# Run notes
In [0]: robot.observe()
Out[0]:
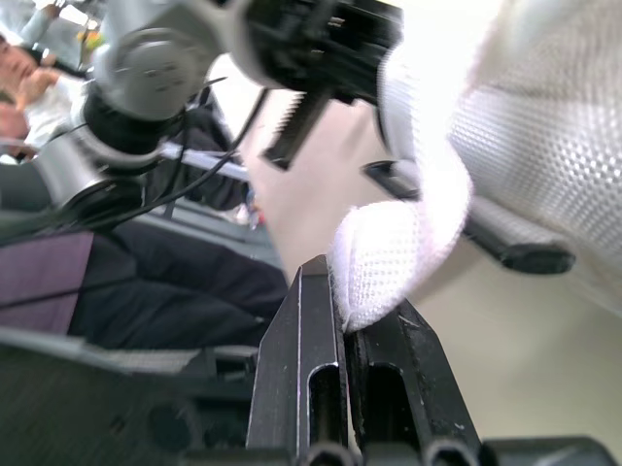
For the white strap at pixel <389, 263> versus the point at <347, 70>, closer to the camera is the white strap at pixel <389, 263>.
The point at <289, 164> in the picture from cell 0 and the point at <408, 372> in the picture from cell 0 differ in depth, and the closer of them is the point at <408, 372> in the picture from cell 0.
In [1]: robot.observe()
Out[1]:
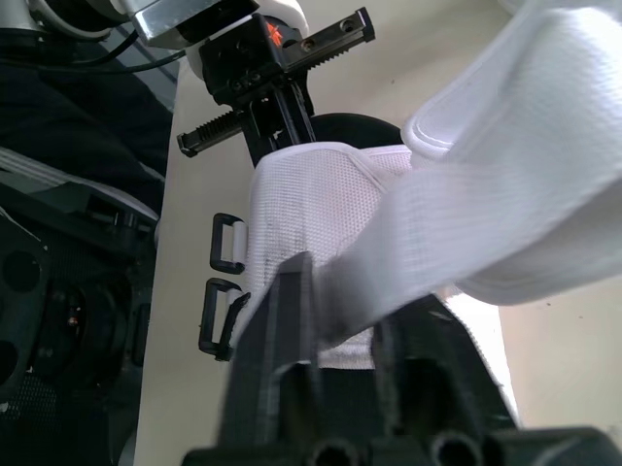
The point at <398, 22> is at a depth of 249 millimeters.
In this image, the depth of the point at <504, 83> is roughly 75 millimeters.
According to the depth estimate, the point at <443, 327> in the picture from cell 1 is 66 millimeters from the camera.
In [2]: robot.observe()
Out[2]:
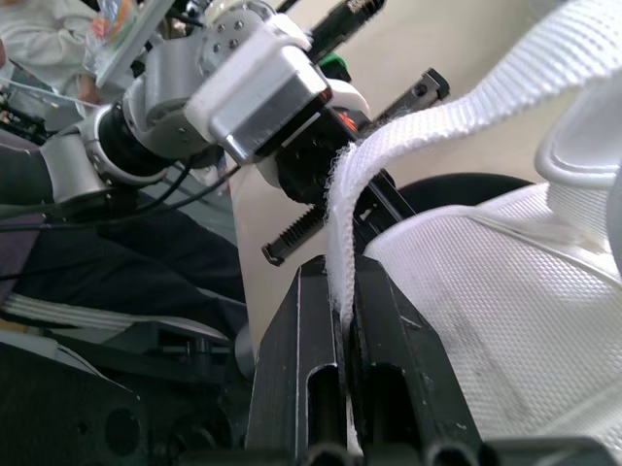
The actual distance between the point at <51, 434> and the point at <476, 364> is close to 236 millimeters.
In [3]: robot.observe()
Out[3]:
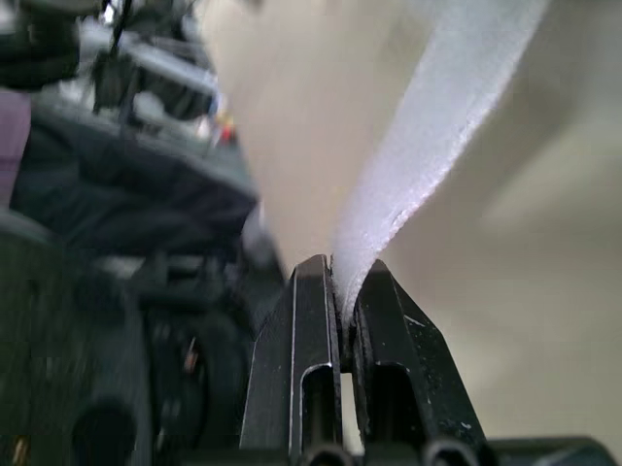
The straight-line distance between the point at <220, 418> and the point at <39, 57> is 262 millimeters.
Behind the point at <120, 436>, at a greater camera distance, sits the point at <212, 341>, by 75 millimeters.
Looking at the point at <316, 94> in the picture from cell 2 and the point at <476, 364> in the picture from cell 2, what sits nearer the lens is the point at <476, 364> in the picture from cell 2.
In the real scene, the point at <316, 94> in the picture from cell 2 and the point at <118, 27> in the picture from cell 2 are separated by 1411 millimeters, point to point.
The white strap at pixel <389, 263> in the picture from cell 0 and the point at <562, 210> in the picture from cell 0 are 32 millimeters apart.
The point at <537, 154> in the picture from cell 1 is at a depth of 72 millimeters.
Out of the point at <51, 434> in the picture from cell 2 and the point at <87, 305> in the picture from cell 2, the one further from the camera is the point at <87, 305> in the picture from cell 2.
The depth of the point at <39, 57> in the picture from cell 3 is 249 millimeters.
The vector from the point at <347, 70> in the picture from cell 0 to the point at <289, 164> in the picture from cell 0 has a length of 50 millimeters.
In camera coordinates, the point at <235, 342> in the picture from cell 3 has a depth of 251 millimeters.
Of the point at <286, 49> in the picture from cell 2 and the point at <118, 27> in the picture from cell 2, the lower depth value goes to the point at <286, 49> in the picture from cell 2.
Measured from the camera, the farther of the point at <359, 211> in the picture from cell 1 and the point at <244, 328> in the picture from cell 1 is the point at <359, 211> in the picture from cell 1.
